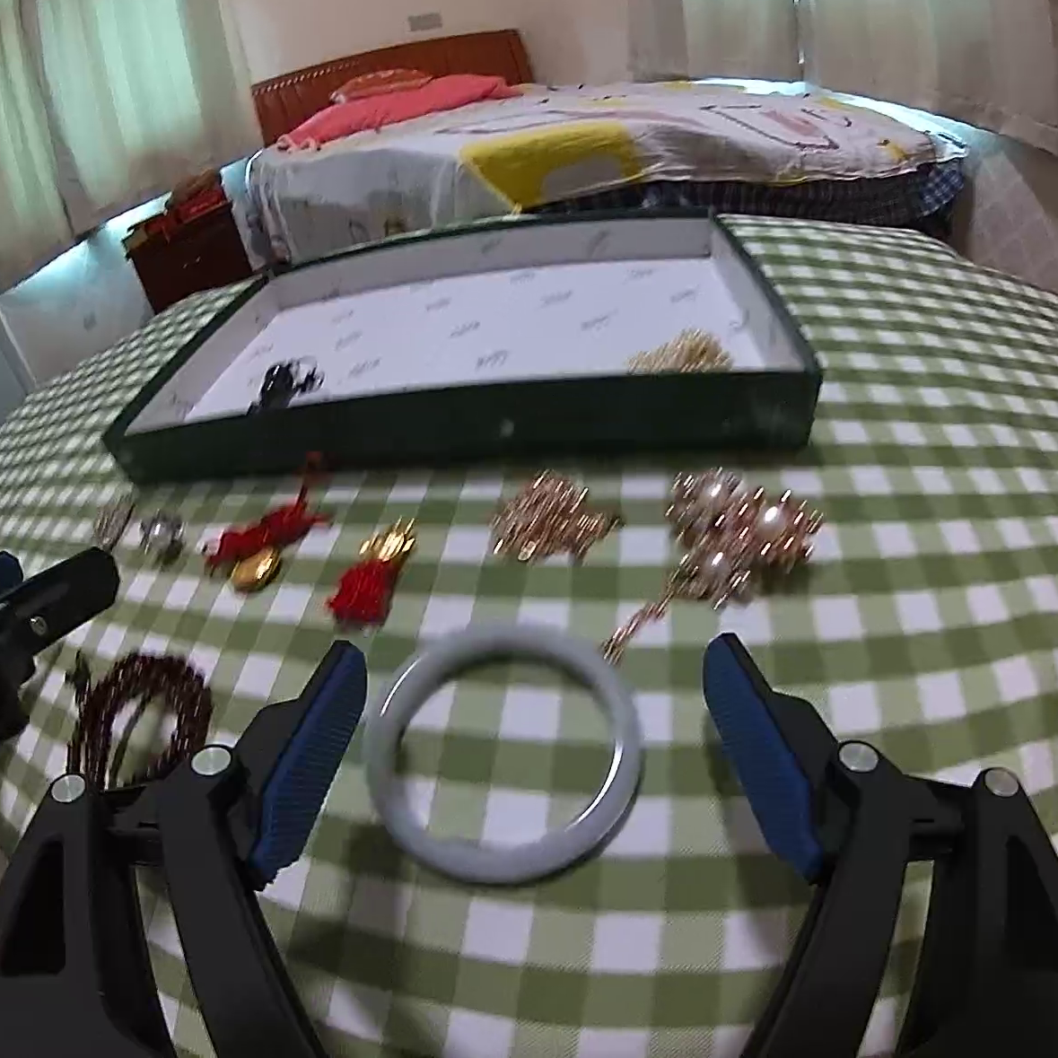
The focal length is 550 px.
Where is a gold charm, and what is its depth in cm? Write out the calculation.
Position in the image: (547, 520)
Opposite edges: (513, 556), (588, 491)
Apparent size = √((588 - 513)² + (556 - 491)²) = 99 px
Real size ≈ 3.4 cm
Depth = focal length × real size / apparent size = 550 × 3.4 / 99 = 18.9 cm
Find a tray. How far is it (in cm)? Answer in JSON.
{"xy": [472, 343], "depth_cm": 27.9}
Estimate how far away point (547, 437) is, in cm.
19.6
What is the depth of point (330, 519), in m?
0.199
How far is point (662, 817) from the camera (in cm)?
11.0
